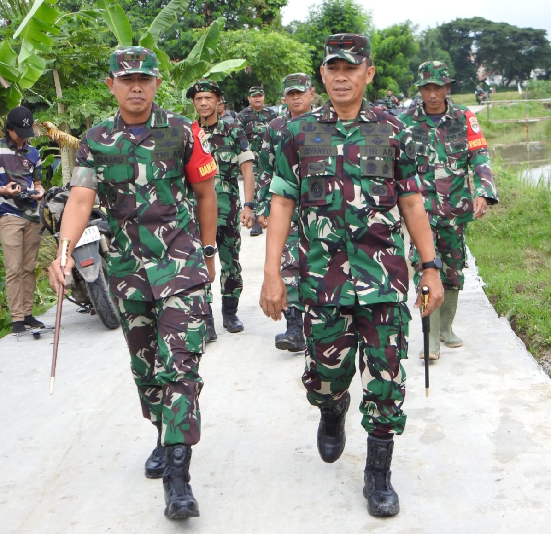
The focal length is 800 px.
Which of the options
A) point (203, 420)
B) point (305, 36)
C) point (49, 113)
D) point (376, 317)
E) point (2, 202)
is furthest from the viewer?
point (305, 36)

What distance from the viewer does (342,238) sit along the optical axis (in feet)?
12.0

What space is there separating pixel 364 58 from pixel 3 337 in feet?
16.3

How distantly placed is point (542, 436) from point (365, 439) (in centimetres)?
97

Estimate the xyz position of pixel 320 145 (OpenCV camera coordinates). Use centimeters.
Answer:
(21, -56, 369)

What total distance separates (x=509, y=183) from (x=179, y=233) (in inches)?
394

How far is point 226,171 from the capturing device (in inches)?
277

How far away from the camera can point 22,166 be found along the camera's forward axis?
24.3ft

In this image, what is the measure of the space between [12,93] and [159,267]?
586 centimetres

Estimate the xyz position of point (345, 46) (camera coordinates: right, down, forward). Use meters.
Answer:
(0.33, -1.02, 3.72)

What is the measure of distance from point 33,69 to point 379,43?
4215 cm

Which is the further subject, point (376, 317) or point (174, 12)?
point (174, 12)

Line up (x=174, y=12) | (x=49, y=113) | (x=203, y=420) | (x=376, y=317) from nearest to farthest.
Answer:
(x=376, y=317) < (x=203, y=420) < (x=49, y=113) < (x=174, y=12)

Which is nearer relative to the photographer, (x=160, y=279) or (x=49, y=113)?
(x=160, y=279)

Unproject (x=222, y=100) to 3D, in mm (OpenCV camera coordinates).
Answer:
(-591, -1850, 8922)

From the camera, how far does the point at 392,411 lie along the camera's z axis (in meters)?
3.72

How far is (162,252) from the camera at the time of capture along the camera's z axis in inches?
152

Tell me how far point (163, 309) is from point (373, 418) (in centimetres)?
112

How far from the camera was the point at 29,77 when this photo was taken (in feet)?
29.3

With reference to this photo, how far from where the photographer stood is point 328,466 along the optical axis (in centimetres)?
422

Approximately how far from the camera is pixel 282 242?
147 inches

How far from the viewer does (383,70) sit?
1876 inches

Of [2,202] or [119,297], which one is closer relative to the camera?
[119,297]
